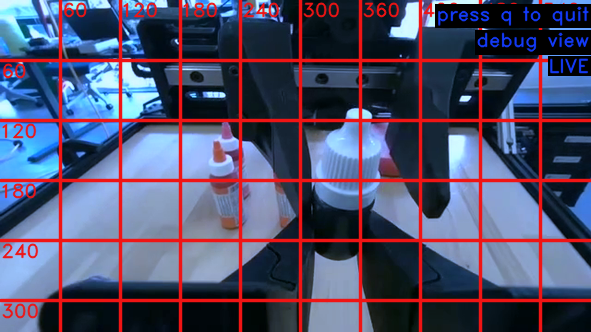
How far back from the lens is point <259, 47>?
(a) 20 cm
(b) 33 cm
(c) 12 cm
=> (c) 12 cm
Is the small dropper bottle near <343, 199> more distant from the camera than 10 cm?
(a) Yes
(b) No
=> (b) No
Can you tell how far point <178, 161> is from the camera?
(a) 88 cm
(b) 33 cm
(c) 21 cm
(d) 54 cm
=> (d) 54 cm
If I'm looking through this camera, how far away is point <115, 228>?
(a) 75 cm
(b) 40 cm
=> (b) 40 cm
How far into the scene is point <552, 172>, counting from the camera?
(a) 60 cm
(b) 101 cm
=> (a) 60 cm
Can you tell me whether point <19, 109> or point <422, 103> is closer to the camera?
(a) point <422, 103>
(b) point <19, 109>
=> (a) point <422, 103>
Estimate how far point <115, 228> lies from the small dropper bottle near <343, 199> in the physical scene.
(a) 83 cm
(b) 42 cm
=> (b) 42 cm
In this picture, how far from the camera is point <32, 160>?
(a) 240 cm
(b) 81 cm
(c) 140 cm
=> (a) 240 cm
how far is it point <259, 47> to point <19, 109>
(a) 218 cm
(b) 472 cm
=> (b) 472 cm
